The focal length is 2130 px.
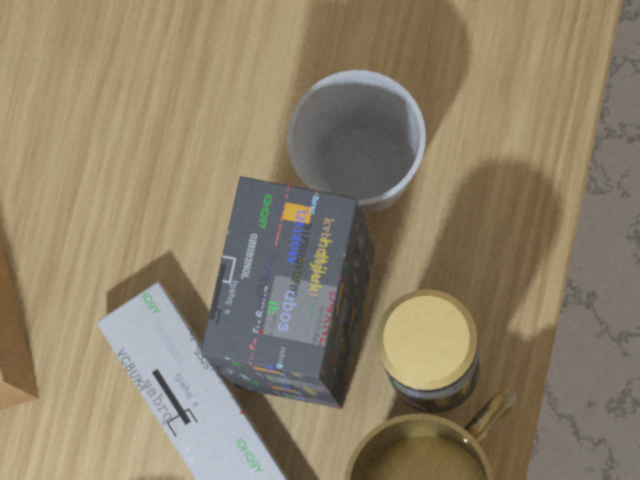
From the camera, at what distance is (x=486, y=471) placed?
1127 millimetres

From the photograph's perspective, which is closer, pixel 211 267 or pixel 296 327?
pixel 296 327

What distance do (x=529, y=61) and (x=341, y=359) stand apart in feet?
0.741

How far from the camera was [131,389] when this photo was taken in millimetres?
1257

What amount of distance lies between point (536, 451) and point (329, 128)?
67.3 cm

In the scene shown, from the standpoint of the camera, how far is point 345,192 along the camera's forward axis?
126.3 cm

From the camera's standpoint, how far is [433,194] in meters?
1.262

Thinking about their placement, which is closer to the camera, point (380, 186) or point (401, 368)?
point (401, 368)

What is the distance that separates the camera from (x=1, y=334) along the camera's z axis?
47.28 inches

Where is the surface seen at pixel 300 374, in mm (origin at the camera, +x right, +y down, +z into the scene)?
(-10, 69, 1089)

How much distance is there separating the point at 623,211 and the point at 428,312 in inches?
31.31

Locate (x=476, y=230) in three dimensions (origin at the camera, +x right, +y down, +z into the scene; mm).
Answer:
(92, -6, 1256)

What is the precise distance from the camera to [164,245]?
127.1 cm

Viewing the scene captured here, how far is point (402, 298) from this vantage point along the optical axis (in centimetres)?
112.0

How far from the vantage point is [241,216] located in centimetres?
110.5

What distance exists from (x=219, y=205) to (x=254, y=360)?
0.659ft

